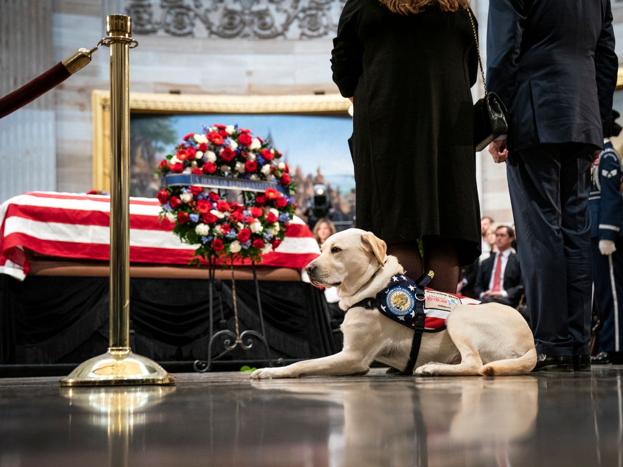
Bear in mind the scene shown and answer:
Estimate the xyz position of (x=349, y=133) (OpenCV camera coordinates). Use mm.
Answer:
(707, -1874, 13983)

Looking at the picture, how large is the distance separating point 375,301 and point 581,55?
61.6 inches

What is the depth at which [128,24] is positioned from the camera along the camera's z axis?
10.1ft

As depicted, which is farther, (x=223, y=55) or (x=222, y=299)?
(x=223, y=55)

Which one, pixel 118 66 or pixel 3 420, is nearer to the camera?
pixel 3 420

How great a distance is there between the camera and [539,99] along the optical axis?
11.2 ft

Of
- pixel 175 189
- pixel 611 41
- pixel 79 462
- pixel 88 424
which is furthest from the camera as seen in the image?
pixel 175 189

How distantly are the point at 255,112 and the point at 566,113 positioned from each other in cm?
1063

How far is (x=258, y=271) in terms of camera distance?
6476 millimetres

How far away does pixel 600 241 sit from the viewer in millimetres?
6253

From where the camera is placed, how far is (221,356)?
234 inches

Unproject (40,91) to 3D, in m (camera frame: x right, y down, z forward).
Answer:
(-1.18, -0.62, 3.28)

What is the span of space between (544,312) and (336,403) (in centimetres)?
197

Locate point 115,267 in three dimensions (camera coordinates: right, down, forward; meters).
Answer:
(-0.76, 0.13, 2.91)

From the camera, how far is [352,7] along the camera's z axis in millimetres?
3419

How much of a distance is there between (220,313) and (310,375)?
3383mm

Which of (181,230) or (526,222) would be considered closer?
(526,222)

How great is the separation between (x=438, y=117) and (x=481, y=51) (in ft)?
33.7

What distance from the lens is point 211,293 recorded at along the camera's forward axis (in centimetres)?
554

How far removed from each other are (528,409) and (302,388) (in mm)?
855

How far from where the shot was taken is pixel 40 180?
12.5 metres

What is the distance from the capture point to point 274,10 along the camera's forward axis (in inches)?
554

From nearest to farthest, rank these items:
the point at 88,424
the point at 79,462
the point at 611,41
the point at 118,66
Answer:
the point at 79,462, the point at 88,424, the point at 118,66, the point at 611,41
